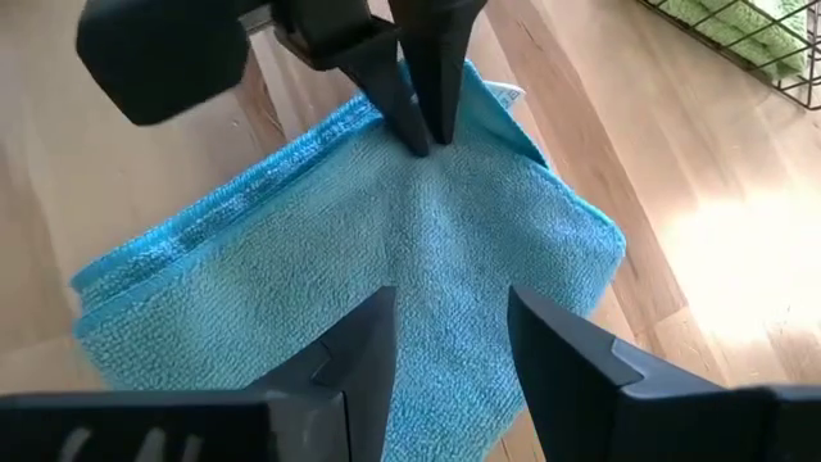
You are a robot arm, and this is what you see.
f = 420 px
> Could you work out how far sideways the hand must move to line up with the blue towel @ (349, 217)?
40 millimeters left
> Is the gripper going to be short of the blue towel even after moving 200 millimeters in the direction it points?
nope
